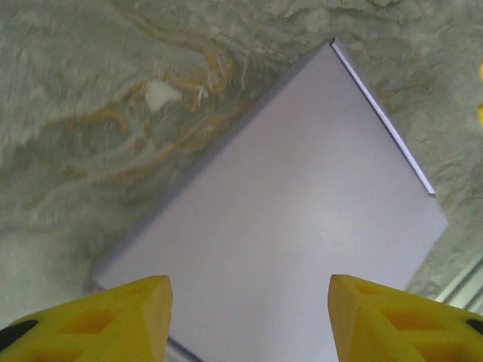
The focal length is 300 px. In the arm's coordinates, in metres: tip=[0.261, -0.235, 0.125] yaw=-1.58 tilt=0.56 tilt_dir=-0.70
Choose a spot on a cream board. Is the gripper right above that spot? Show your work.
Cream board: at (312, 195)
Where the gripper would land: (199, 244)
Error right in the image ≈ 0.070 m
Error up in the image ≈ 0.024 m
Image right, in the arm's axes = (cos(yaw), sin(yaw)) = (cos(-1.58), sin(-1.58)) = (-0.009, -1.000)
Image up, in the arm's axes = (-sin(yaw), cos(yaw)) = (1.000, -0.009)
Move = error right × image right + error up × image up = 0.070 × (-0.009, -1.000) + 0.024 × (1.000, -0.009) = (0.023, -0.070) m
New position = tip + move = (0.261, -0.235) + (0.023, -0.070) = (0.284, -0.305) m
Length of the move = √(0.023² + (-0.070)²) = 0.074 m
Lined up (within 0.02 m)? 0.074 ≥ 0.02, so no
